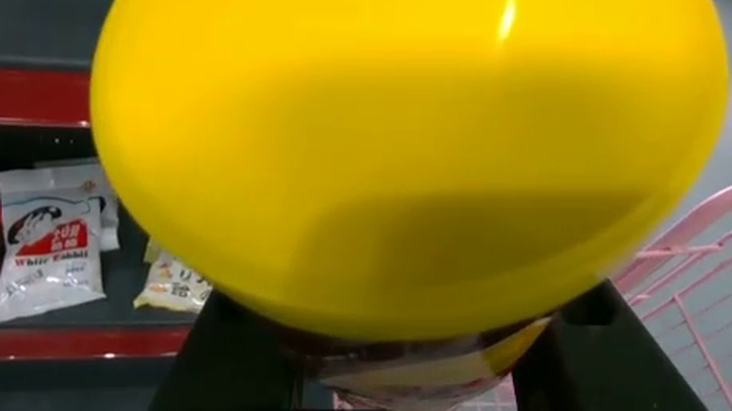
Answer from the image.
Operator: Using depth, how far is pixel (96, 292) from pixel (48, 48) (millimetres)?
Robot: 414 millimetres
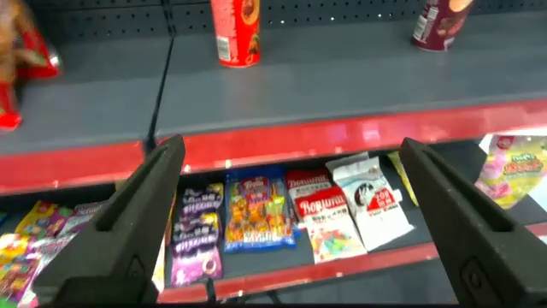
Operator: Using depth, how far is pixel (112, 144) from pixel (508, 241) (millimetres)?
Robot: 338 millimetres
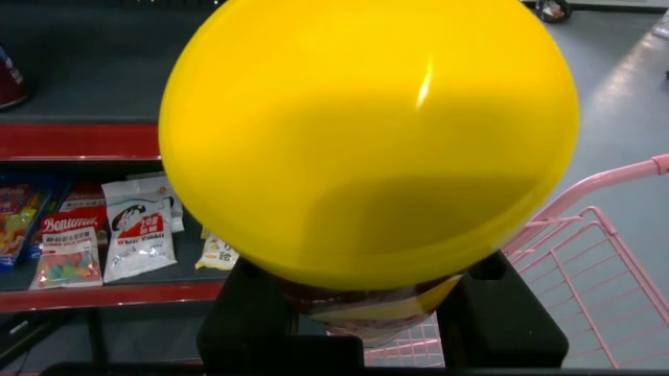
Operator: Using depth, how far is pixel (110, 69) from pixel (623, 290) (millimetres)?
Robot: 1743 millimetres
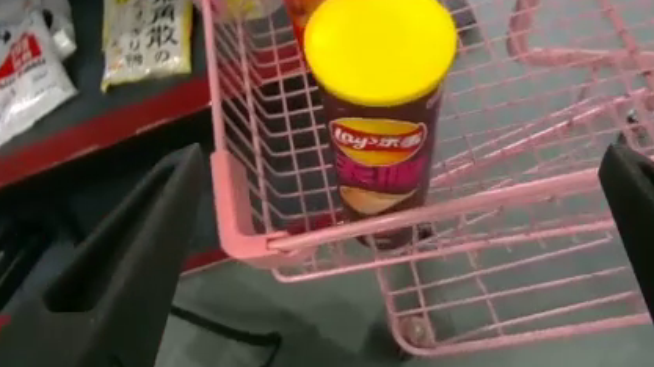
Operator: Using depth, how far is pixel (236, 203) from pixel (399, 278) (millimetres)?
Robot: 668 millimetres
